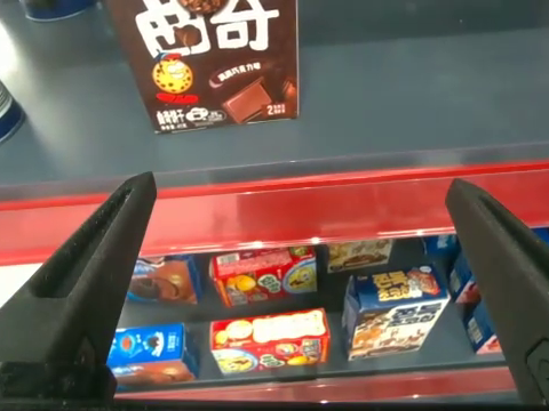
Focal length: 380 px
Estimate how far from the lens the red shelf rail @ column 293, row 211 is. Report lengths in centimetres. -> 21.9
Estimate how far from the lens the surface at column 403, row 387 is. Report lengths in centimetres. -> 54.5
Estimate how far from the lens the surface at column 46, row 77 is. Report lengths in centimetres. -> 29.5
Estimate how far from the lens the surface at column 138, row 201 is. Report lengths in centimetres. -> 11.2
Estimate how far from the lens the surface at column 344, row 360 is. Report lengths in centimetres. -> 53.9
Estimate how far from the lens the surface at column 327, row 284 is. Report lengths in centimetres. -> 61.6
